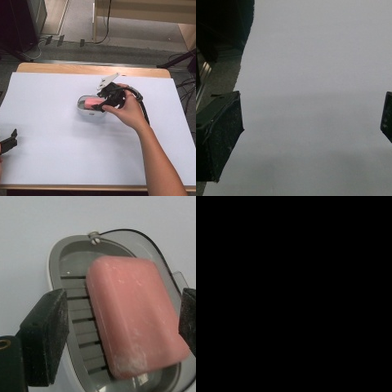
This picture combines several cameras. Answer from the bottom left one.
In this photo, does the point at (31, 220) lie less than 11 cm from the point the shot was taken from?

No.

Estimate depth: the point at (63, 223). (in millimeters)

231 mm.

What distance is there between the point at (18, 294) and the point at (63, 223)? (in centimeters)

9.0 cm.

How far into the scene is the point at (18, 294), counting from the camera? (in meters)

0.198 m.

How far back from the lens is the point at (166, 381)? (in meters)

0.133 m.

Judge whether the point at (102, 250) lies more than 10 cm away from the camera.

Yes.

